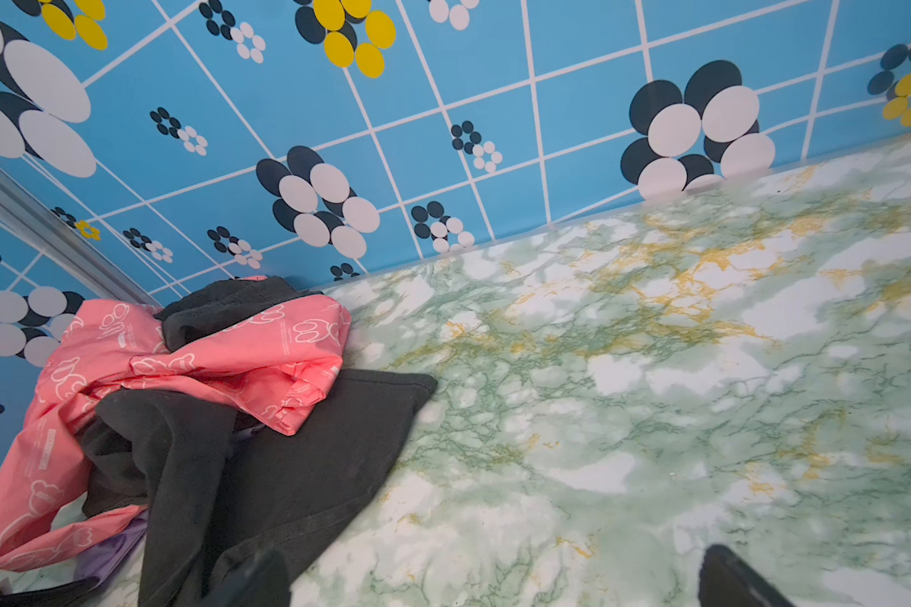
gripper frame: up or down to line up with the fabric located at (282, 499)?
down

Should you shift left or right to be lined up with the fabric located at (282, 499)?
left

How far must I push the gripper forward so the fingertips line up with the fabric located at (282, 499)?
roughly 23.5 centimeters

